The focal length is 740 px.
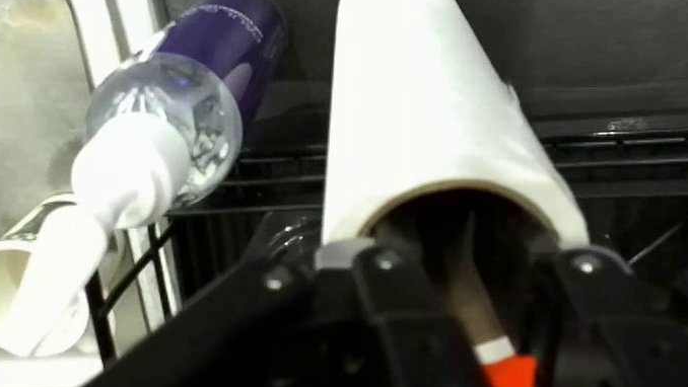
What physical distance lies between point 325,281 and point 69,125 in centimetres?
45.1

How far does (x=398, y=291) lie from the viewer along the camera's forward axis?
119 mm

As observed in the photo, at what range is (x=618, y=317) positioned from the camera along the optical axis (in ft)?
0.35

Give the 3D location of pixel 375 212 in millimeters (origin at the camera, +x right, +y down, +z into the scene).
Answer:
(6, 4, 149)

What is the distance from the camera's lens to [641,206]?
0.34 m

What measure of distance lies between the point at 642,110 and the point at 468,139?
23.2cm

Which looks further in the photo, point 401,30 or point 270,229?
point 270,229

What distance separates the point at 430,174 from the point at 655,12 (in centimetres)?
23.7

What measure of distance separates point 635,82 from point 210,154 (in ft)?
0.73

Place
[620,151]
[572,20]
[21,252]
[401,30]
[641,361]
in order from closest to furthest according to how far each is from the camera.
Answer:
[641,361] → [401,30] → [620,151] → [572,20] → [21,252]

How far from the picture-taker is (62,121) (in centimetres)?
52.9

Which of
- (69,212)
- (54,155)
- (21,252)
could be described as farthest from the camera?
(54,155)

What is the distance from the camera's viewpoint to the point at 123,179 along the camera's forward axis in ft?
0.60

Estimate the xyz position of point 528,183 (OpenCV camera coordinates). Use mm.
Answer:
(36, -2, 149)

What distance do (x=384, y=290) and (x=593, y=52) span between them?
10.41 inches

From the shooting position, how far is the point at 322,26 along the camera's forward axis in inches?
13.74

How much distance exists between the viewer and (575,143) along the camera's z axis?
31.4cm

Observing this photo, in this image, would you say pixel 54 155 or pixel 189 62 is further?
pixel 54 155

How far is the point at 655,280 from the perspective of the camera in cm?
35.8

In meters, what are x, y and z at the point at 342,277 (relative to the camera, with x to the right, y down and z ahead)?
(0.000, 0.014, 0.131)

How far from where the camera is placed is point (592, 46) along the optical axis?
1.131 feet

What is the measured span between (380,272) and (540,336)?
3.5cm

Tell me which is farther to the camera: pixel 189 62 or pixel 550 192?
pixel 189 62
